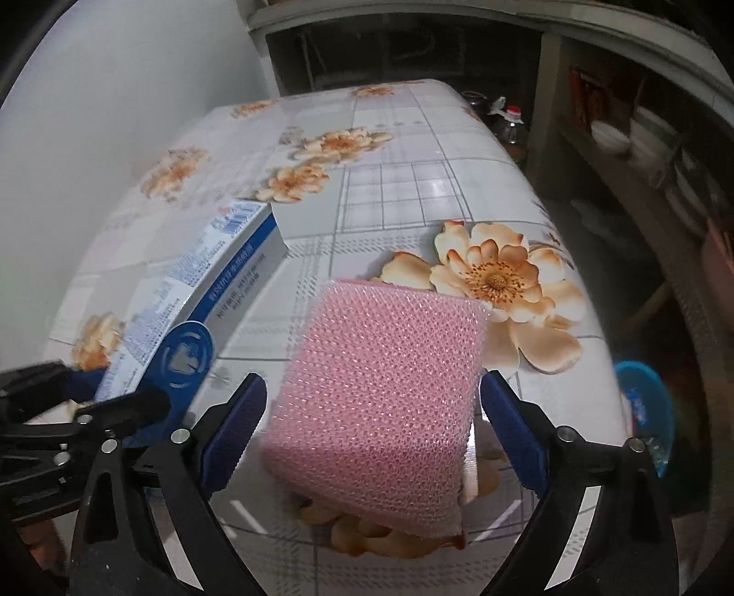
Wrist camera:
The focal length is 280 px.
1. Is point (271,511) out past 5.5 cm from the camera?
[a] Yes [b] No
a
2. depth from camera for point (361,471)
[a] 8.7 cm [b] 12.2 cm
a
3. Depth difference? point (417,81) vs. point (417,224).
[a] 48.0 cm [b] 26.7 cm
b
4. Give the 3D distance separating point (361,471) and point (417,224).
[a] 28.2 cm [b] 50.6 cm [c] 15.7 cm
c
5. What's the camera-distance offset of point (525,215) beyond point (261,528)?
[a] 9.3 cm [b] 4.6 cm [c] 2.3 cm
a
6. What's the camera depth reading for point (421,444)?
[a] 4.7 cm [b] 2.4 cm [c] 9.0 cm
c
